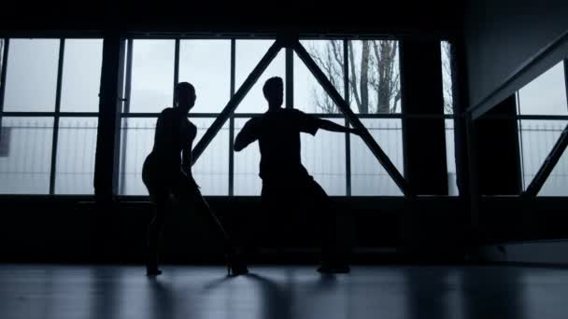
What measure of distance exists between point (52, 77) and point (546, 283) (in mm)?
5839

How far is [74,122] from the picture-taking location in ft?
19.8

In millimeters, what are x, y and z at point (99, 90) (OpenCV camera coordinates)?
(-2221, -827, 5926)

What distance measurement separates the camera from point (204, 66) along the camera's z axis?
6.20m

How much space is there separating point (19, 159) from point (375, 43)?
15.4 feet

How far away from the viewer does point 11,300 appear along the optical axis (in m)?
1.47

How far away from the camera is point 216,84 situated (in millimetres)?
6164

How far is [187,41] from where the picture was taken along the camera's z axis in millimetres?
6246

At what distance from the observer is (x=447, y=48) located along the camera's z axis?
6.54 m

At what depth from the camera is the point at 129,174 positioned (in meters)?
5.96

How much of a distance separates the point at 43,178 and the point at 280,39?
3317 mm

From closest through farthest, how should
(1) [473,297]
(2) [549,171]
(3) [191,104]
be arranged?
(1) [473,297]
(3) [191,104]
(2) [549,171]

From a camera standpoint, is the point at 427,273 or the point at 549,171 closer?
the point at 427,273

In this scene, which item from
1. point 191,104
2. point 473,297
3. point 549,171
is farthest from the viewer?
point 549,171

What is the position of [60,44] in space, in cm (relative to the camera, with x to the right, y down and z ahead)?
(-281, -145, 617)

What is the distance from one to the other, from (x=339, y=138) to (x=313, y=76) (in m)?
0.85

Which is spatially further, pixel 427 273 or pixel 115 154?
pixel 115 154

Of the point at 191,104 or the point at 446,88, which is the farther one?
the point at 446,88

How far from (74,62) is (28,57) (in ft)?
2.03

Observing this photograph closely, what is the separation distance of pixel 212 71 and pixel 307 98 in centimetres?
125

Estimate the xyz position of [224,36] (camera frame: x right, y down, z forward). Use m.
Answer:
(-0.74, -1.53, 6.12)

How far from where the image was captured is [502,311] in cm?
123

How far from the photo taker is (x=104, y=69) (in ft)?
19.3
